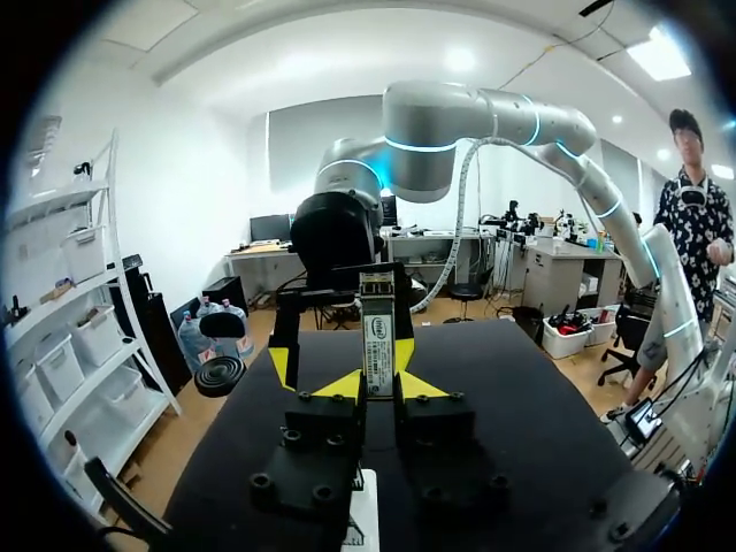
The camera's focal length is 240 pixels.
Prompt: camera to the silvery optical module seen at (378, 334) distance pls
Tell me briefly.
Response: The range from the camera to the silvery optical module seen at (378, 334) is 4.0 in.

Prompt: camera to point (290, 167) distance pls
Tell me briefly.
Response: The range from the camera to point (290, 167) is 108.5 in.

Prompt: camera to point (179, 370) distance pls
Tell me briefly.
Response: The range from the camera to point (179, 370) is 50.0 in.

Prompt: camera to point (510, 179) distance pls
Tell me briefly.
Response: The range from the camera to point (510, 179) is 102.5 in.

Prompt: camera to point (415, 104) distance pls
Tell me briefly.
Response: The range from the camera to point (415, 104) is 8.6 in.

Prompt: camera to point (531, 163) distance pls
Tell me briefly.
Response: The range from the camera to point (531, 163) is 98.2 in.

